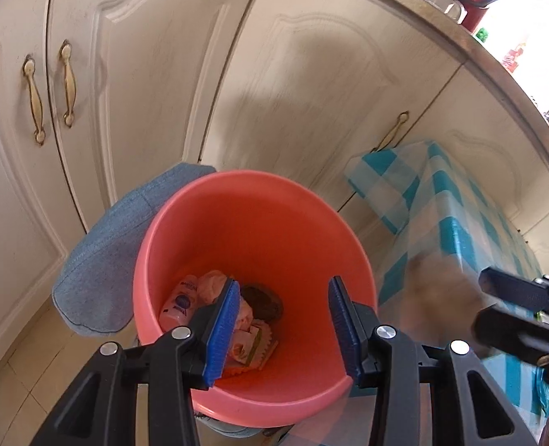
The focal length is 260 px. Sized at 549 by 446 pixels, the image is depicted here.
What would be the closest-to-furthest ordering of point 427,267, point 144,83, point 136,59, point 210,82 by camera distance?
point 427,267 → point 136,59 → point 144,83 → point 210,82

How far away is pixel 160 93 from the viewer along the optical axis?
0.401 m

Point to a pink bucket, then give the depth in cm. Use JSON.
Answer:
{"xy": [321, 235], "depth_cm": 27.6}

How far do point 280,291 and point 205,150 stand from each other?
51.1 centimetres

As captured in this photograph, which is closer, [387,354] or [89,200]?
[387,354]

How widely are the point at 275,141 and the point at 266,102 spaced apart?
0.099 metres

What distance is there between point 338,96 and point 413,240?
331mm

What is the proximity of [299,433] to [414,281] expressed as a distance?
19.9 centimetres

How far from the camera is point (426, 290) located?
188 mm

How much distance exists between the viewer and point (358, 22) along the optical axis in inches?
13.21

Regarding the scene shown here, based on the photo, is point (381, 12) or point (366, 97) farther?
point (366, 97)

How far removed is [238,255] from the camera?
35.0 cm

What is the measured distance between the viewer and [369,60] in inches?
14.77

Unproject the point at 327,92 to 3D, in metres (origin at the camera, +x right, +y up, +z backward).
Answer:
(0.105, 0.263, -0.455)

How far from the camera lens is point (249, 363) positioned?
0.310 m

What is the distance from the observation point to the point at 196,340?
3.03 inches

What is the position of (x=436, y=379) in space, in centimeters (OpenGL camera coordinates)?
(5.3, -5.3, -6.0)

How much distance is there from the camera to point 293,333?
33.2 cm
